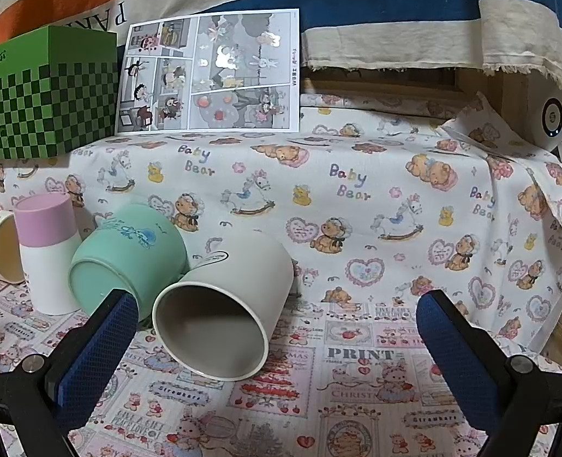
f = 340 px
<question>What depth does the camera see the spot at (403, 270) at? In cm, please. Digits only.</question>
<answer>30.4</answer>
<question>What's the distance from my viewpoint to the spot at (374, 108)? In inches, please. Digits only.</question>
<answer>14.4</answer>
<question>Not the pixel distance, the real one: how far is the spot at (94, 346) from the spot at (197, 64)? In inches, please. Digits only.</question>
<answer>14.4</answer>
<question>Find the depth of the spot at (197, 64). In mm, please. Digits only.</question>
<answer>358</answer>
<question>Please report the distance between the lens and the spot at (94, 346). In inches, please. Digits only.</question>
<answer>3.0</answer>
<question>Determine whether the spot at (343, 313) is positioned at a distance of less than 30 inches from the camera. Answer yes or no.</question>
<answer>yes</answer>
